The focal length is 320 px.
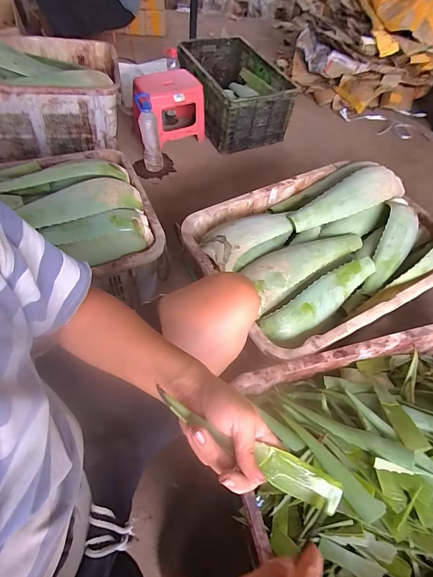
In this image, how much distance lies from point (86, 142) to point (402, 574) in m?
1.68

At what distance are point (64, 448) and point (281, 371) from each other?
414 mm

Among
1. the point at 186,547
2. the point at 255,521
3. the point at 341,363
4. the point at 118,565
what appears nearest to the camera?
the point at 118,565

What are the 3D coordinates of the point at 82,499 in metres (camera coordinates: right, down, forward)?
(-0.167, 0.261, 0.393)

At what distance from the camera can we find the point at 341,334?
72.2 centimetres

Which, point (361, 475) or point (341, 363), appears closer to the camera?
point (361, 475)

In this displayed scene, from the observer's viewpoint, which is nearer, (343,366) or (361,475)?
(361,475)

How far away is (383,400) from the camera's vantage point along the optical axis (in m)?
0.63

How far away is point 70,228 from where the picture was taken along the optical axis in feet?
2.50

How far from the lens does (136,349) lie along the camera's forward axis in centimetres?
40.0

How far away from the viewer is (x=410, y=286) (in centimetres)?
81.7

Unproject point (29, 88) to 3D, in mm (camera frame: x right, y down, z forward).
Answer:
(-700, -745, 1169)

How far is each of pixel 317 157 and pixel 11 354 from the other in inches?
81.47

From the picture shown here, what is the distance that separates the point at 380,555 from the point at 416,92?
2.52 meters

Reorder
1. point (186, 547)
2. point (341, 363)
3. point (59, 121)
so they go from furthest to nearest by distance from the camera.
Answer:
point (59, 121) → point (186, 547) → point (341, 363)

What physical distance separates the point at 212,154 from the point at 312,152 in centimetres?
68.4

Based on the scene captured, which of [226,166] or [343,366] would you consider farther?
[226,166]

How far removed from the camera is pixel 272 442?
0.35m

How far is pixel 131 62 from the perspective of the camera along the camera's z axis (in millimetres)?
2132

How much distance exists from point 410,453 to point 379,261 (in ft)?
1.59

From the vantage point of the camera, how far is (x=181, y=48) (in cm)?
167.6

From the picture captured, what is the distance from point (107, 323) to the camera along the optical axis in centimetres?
41.7

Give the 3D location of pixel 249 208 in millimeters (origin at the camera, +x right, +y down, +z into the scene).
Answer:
(96, -241, 978)
